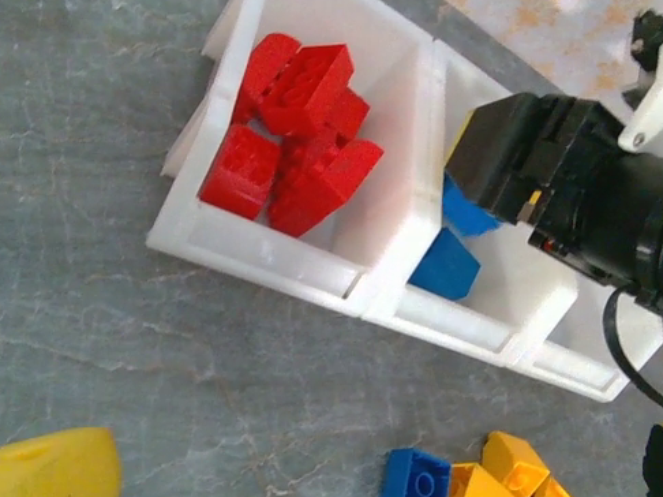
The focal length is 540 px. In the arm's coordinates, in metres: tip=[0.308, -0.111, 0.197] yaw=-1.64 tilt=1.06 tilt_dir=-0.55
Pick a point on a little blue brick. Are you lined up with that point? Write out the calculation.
Little blue brick: at (415, 482)
Where the gripper would land if it went straight down: (106, 482)
Offset right in the image ≈ 0.153 m
Offset up in the image ≈ 0.002 m
Image right, in the arm's axes = (cos(yaw), sin(yaw)) = (cos(-1.64), sin(-1.64)) = (-0.069, -0.998)
Image up, in the arm's axes = (-sin(yaw), cos(yaw)) = (0.998, -0.069)
Move = offset right × image right + offset up × image up = 0.153 × (-0.069, -0.998) + 0.002 × (0.998, -0.069) = (-0.009, -0.153) m
Goal = tip + move = (0.308, -0.111) + (-0.009, -0.153) = (0.299, -0.264) m
Distance to move = √((-0.009)² + (-0.153)²) = 0.153 m
Lined up (within 0.02 m)? 0.153 ≥ 0.02, so no
